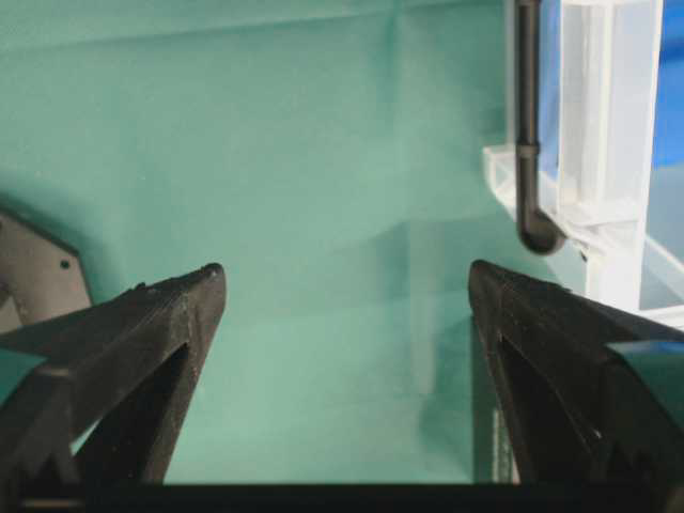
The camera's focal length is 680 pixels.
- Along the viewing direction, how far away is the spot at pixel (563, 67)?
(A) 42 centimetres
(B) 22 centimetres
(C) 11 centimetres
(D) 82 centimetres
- B
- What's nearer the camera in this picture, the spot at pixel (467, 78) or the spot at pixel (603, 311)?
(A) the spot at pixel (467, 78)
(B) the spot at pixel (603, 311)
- B
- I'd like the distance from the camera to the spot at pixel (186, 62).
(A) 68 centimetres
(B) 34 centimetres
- B
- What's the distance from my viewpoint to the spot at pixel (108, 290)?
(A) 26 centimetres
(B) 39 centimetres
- B
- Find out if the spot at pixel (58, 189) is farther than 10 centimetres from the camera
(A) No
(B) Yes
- B
